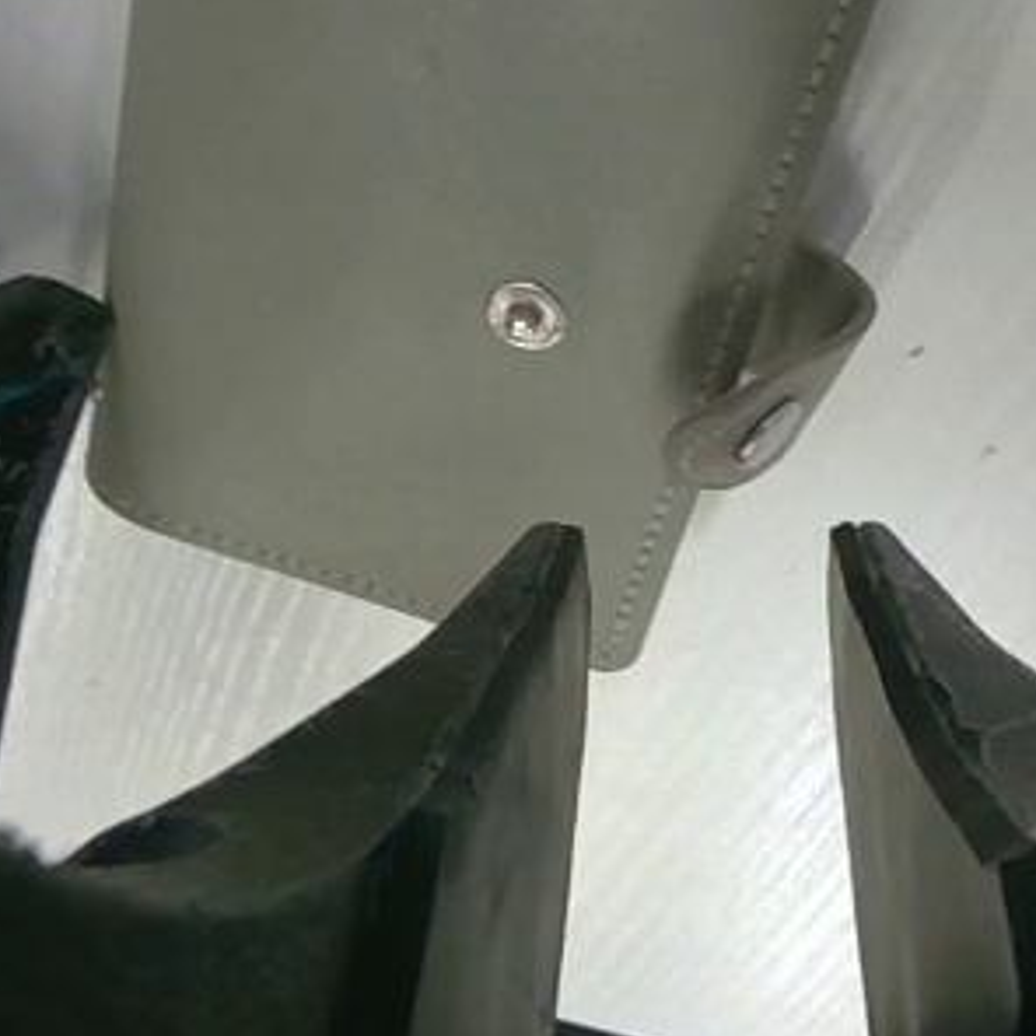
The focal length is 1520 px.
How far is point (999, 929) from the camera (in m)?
0.07
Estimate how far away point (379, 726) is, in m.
0.09
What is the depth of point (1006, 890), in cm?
6.6
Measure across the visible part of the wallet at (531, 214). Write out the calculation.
Physical size ≈ 9.2 cm
Edges: (123, 89), (869, 319)
Size in pixels = √((869 - 123)² + (319 - 89)²) = 781 px
